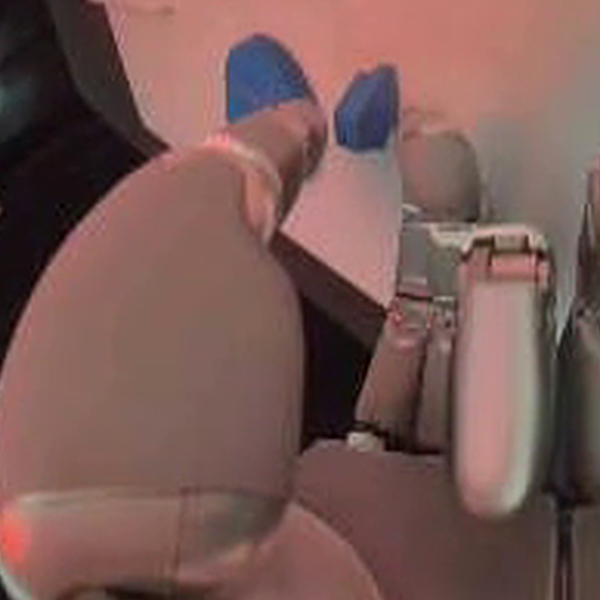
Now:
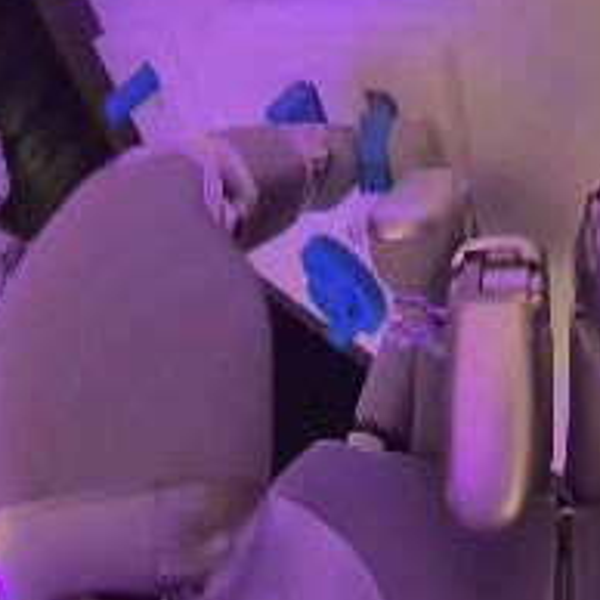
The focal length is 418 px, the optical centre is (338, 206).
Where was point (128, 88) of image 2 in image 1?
out of view
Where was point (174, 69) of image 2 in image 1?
out of view
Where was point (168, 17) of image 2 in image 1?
out of view
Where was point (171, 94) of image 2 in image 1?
out of view
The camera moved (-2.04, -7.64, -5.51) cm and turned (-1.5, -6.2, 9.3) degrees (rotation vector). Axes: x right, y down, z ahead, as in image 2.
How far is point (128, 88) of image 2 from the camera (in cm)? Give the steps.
In image 1: out of view, so can't triangulate
Depth by eye ~ 23.9 cm
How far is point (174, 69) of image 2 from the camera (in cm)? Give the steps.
In image 1: out of view, so can't triangulate
Depth by eye ~ 23.8 cm
